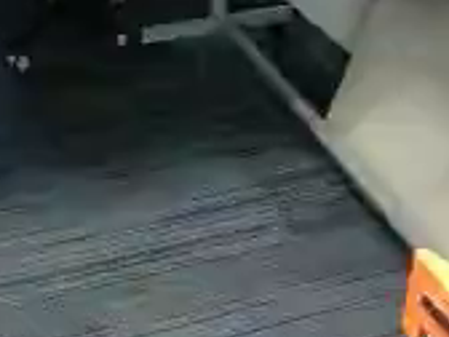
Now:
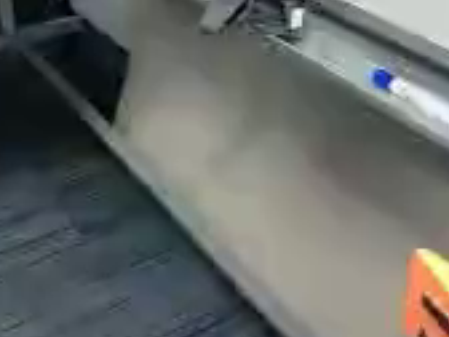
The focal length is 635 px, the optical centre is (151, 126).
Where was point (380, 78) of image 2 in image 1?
out of view
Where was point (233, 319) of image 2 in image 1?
out of view
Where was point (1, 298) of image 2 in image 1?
[209, 285]
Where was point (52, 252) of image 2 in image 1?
[259, 246]
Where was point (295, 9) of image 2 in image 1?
out of view
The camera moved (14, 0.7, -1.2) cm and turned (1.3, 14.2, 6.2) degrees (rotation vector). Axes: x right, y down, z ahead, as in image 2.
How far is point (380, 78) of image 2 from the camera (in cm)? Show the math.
Same point in image 1: out of view, so can't triangulate
Depth by eye ≈ 72.2 cm
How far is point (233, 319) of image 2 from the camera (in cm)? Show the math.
Same point in image 1: out of view, so can't triangulate
Depth by eye ≈ 126.6 cm
